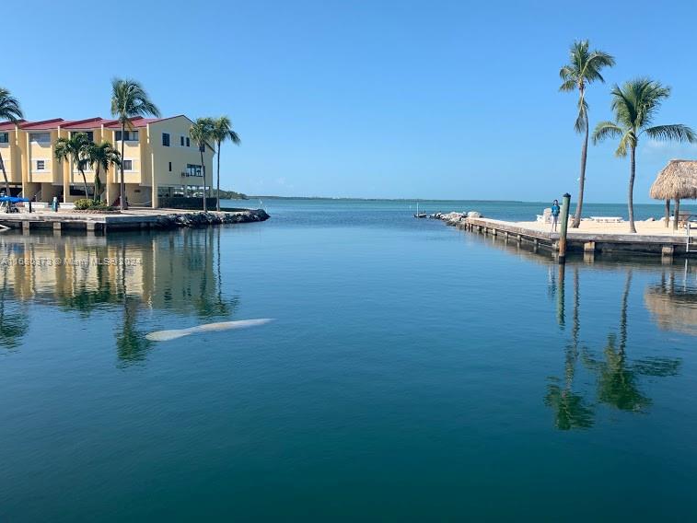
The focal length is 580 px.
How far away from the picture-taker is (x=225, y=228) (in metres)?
62.1

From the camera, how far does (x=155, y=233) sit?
5158 centimetres

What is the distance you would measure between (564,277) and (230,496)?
2246 cm

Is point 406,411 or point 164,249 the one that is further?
point 164,249

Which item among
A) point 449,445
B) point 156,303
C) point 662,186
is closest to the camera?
point 449,445

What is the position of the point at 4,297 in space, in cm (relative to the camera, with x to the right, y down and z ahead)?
(-1206, 127, 2041)

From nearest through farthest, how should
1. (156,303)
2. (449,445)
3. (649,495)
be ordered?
(649,495) → (449,445) → (156,303)

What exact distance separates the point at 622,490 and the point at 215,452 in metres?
5.61

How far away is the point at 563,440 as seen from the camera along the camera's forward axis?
29.7 feet

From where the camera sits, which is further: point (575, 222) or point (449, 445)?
point (575, 222)

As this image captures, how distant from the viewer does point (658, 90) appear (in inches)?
1534

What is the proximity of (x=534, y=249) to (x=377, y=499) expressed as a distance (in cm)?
3492

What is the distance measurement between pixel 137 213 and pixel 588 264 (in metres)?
44.2

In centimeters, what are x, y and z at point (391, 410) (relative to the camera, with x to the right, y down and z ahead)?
(75, 259, 1016)

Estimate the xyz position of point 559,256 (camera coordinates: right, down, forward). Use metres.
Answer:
(11.90, -0.29, 32.95)

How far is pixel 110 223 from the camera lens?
1981 inches

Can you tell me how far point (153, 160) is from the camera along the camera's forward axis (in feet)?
218

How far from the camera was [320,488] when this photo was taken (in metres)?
7.64

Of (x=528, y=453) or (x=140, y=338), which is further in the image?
(x=140, y=338)

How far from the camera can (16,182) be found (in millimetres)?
71466

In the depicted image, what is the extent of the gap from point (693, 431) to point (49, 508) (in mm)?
9510

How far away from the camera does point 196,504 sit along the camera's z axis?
7.25m

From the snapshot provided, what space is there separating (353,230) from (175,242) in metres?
27.9
